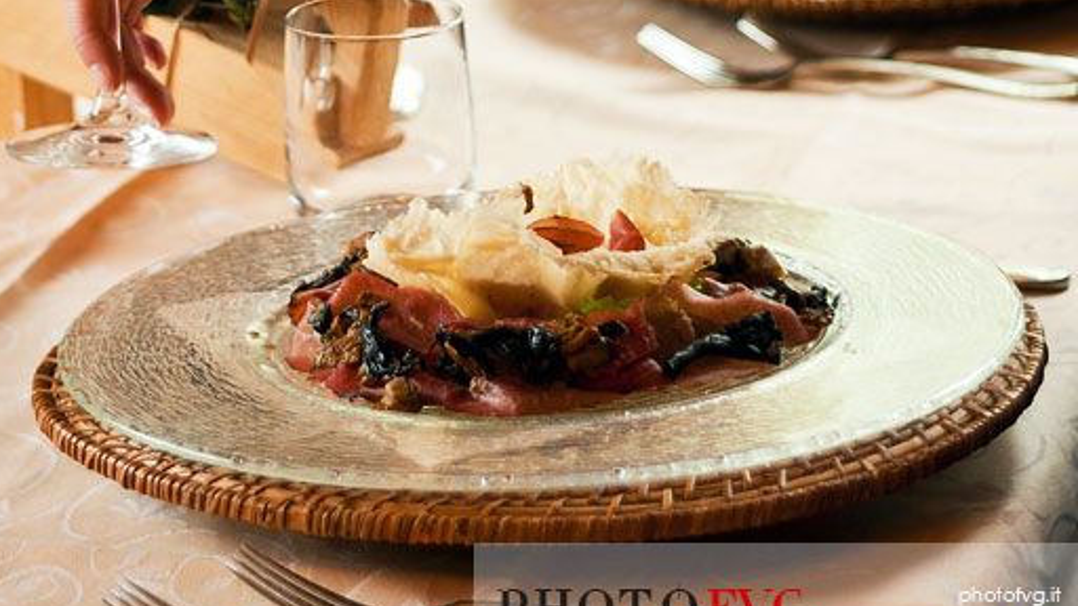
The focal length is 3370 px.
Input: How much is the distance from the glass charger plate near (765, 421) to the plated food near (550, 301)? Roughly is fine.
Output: 9cm
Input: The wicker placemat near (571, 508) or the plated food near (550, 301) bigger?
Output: the wicker placemat
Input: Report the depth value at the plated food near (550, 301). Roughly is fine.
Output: 114cm
